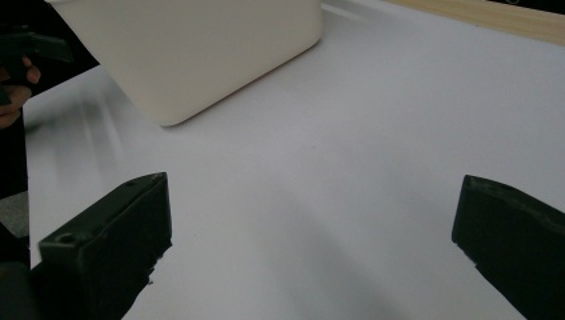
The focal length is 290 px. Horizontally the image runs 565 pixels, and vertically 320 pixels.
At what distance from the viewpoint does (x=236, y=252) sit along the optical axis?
214mm

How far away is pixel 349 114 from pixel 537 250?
222 millimetres

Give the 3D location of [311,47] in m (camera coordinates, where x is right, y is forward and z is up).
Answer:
(0.036, 0.361, 0.140)

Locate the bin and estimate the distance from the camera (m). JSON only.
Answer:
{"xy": [193, 54], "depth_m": 0.283}

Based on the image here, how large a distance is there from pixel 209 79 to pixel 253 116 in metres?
0.061

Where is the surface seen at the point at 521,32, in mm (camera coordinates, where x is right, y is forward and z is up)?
(245, 294, 130)

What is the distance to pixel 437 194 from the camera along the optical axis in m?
0.204

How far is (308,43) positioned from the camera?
35.2 centimetres

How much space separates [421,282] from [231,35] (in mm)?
267

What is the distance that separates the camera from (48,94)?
47.1 cm

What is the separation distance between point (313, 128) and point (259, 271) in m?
0.139

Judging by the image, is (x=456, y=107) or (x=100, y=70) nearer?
(x=456, y=107)

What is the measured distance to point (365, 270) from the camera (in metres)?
0.184

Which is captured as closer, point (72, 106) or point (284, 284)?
point (284, 284)

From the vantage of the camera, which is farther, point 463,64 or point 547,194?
point 463,64

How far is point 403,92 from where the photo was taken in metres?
0.278

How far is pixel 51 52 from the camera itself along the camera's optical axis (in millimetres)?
334

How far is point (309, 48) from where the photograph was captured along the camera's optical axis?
365 millimetres
